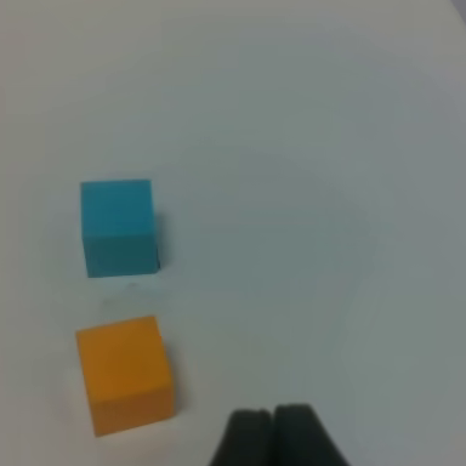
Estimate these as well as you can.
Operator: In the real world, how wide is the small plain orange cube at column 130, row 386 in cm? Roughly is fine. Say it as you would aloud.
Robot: Four centimetres.
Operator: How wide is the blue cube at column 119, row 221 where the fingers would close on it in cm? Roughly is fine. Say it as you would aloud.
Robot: Four centimetres.
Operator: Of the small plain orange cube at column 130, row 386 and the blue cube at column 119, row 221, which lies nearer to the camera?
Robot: The small plain orange cube.
